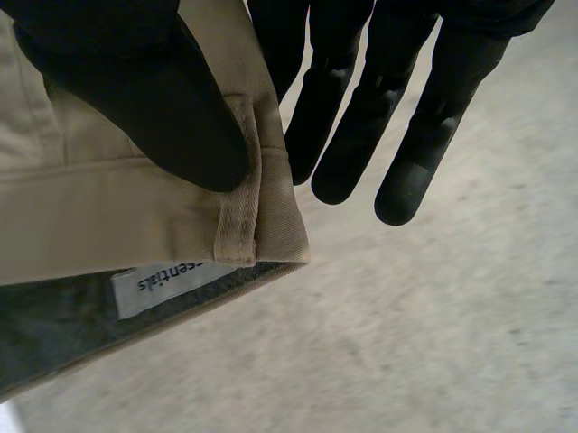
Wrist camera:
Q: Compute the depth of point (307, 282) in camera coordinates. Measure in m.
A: 0.716 m
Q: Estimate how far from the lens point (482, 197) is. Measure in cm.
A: 77.5 cm
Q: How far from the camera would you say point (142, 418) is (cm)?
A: 64.0 cm
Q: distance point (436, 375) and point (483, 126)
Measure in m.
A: 0.567 m
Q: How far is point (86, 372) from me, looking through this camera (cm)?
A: 66.5 cm
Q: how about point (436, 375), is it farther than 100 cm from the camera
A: no
